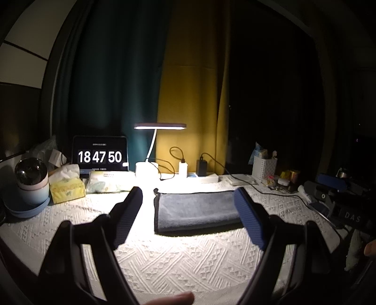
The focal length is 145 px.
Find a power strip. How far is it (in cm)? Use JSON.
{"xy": [207, 179], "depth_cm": 61.2}
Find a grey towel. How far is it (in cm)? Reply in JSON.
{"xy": [197, 211], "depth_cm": 38.2}
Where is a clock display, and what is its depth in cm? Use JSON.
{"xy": [101, 155], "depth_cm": 51.3}
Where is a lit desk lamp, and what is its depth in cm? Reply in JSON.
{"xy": [160, 126], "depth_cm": 40.1}
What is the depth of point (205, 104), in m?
0.587
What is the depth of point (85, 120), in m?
0.525
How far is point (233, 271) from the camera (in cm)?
18.7
